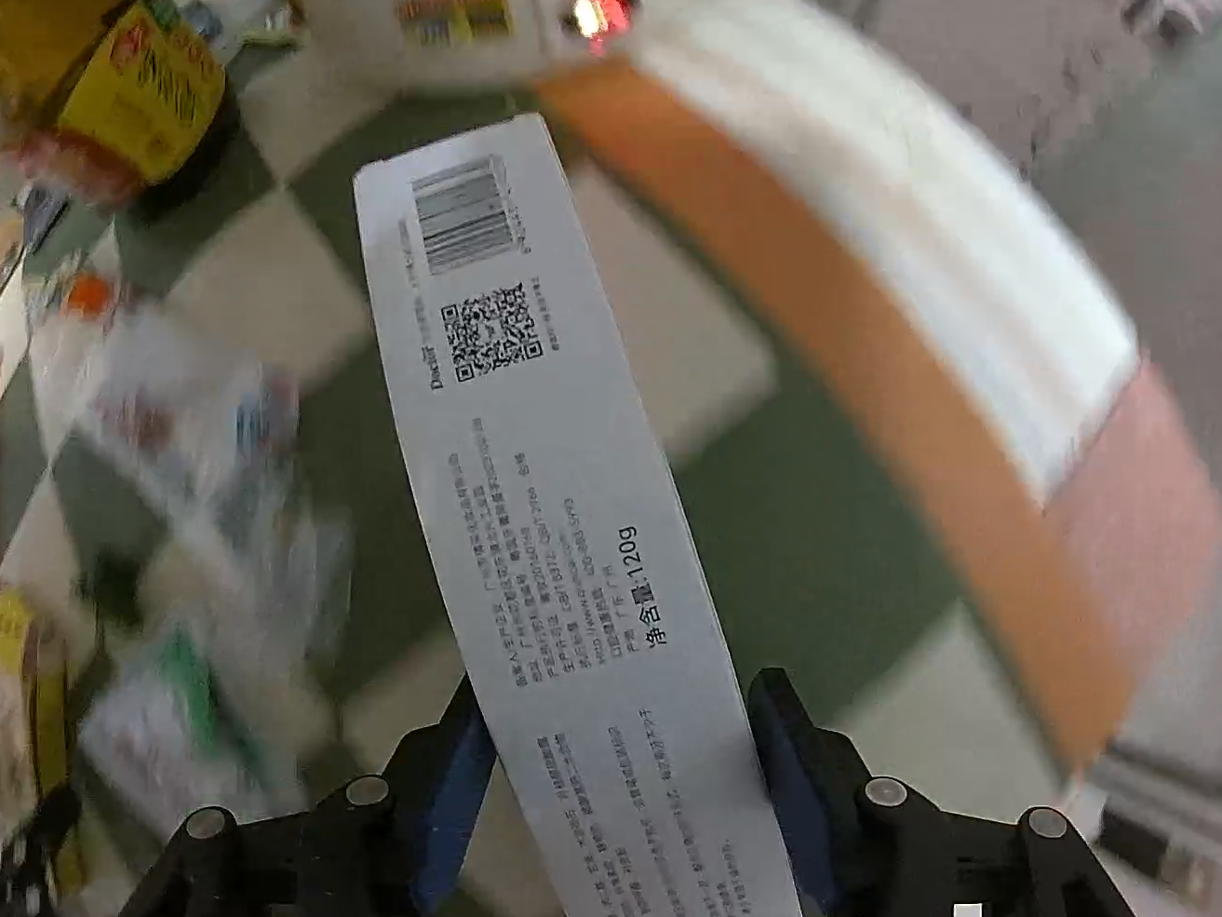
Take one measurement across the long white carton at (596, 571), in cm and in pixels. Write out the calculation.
True size ≈ 4.3 cm
Edge pixels: (449, 618), (692, 541)
Size in the image = √((692 − 449)² + (618 − 541)²) = 255 px
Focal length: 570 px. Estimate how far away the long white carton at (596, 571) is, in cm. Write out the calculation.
Distance from the camera = focal length × true size / size in the image = 570 × 4.3 / 255 = 9.6 cm
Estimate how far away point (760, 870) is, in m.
0.093
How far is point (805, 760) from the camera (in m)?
0.079
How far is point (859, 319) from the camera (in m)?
0.137
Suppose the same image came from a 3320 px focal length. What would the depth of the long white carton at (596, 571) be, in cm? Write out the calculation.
Distance from the camera = focal length × true size / size in the image = 3320 × 4.3 / 255 = 56.0 cm
